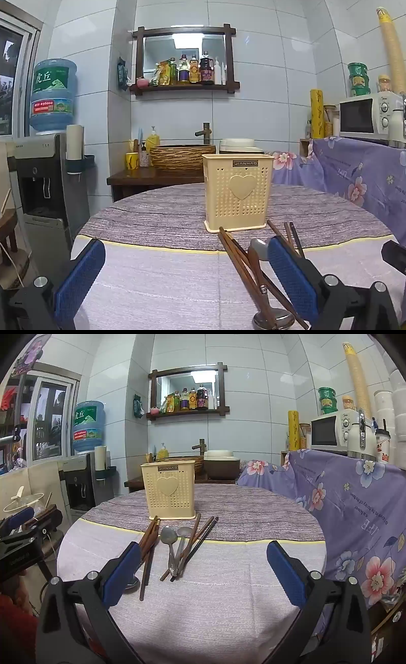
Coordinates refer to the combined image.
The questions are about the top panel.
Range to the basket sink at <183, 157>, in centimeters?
Its depth is about 101.7 cm.

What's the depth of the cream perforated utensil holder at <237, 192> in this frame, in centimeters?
Around 39.4 cm.

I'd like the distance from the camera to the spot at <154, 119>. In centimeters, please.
The depth is 140.7 cm.

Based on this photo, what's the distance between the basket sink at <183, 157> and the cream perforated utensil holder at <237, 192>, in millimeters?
roughly 652 mm

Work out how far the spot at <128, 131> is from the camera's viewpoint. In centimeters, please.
I'd estimate 134.8 cm.

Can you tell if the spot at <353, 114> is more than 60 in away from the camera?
No

